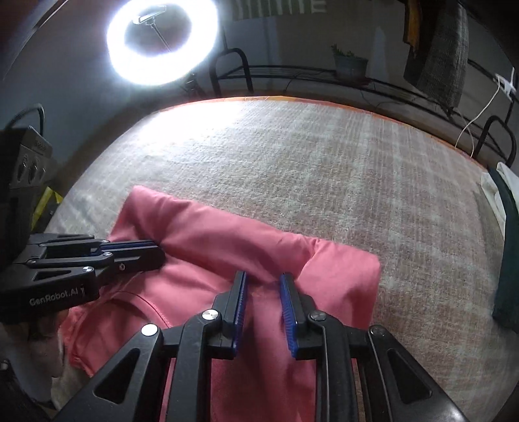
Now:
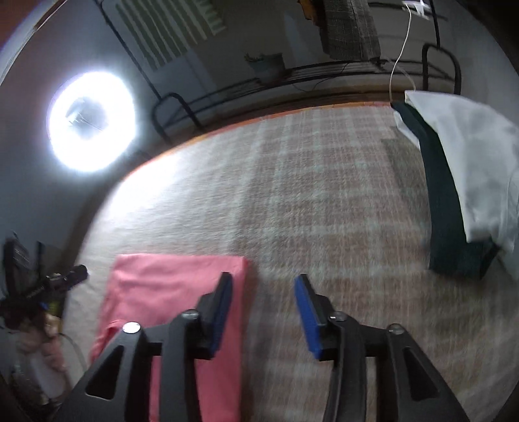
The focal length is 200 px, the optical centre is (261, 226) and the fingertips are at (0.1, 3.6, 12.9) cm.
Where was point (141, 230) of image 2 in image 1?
[183, 166]
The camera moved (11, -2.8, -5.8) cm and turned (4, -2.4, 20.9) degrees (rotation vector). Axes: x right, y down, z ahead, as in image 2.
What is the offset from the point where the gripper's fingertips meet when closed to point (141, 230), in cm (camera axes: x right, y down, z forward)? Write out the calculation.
Same point in image 1: (183, 166)
Lens distortion: too large to triangulate
Depth by eye ~ 28.5 cm
Right of the camera ~ -19.6 cm
Down from the camera ~ 0.7 cm
From the fingertips = (right, down, depth) - fingertips = (-19.6, 0.7, 28.5) - (0.1, 3.6, 12.9) = (-19.7, -2.9, 15.6) cm
Is that point where the fingertips would close? no
